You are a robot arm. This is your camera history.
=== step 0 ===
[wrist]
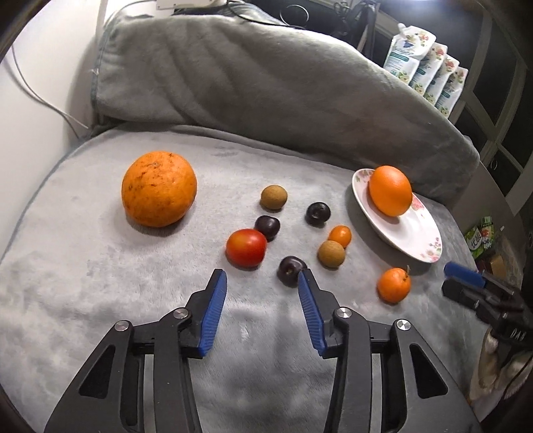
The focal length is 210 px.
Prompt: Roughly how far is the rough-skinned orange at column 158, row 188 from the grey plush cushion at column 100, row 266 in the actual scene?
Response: About 85 millimeters

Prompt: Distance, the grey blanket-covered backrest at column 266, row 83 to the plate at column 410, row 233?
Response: About 305 millimeters

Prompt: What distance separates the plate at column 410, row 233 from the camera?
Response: About 260 millimeters

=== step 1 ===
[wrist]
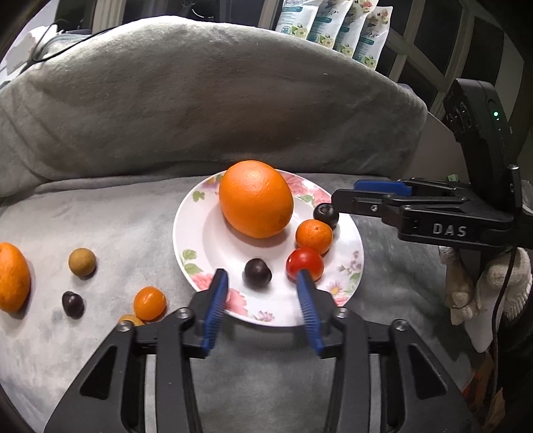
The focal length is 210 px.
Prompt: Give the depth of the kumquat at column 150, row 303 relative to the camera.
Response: About 128 millimeters

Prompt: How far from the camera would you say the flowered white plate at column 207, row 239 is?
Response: About 182 millimeters

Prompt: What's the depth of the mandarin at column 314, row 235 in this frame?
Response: About 183 millimeters

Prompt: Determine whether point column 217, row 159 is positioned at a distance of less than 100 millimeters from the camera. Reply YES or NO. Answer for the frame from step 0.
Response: NO

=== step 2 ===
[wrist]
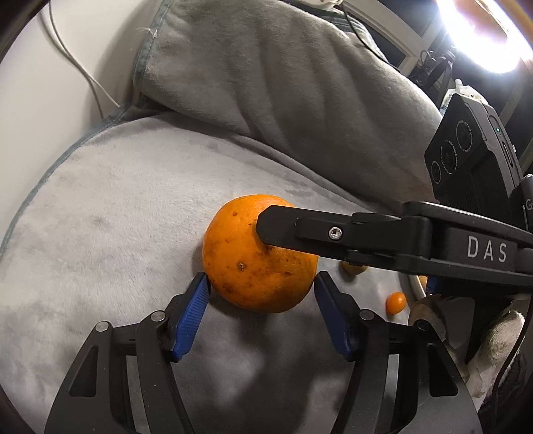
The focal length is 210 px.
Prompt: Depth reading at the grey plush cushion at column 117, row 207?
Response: About 131 millimeters

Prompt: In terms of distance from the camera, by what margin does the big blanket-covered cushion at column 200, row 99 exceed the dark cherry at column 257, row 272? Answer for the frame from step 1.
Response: About 29 millimeters

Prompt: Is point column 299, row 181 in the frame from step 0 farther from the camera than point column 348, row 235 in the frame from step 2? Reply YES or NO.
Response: YES

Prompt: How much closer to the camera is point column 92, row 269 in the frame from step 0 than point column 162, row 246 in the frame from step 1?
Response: 56 millimeters

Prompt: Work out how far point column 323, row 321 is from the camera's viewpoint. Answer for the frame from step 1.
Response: About 73 millimeters

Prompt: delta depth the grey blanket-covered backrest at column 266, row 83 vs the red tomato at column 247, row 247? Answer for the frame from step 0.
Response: About 73 millimeters

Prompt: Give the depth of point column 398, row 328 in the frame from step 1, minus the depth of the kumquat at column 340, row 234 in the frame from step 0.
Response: -140 millimeters

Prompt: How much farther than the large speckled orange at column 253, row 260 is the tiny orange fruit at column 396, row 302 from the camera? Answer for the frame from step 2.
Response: About 83 millimeters

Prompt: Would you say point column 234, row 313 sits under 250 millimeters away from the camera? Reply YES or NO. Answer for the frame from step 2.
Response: YES

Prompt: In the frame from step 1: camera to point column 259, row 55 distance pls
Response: About 163 millimeters

